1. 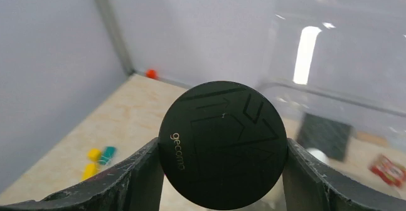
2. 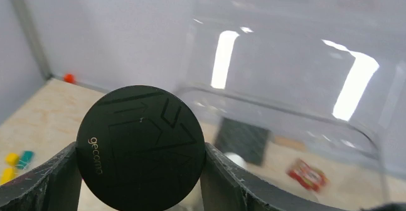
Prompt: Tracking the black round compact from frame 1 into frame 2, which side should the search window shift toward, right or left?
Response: left

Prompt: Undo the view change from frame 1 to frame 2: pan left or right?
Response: left

